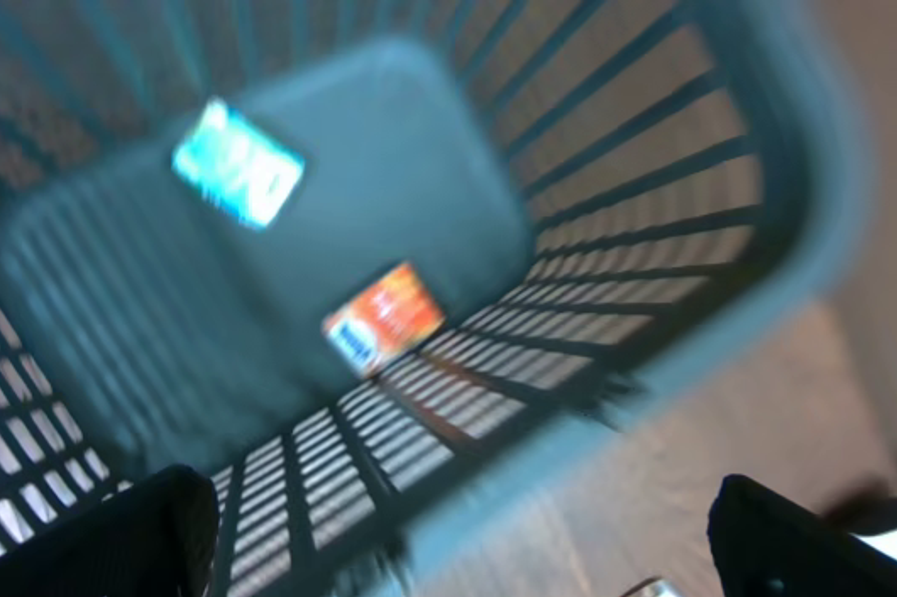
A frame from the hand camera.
Must the jaws be moved left so they line up with the dark gridded basket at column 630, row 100?
No
Report the dark gridded basket's offset above or below the gripper's aim line in the tool frame. No need to be exact.
Up 40 mm
What depth would a depth sensor at the camera report for the dark gridded basket? No need to be exact.
310 mm
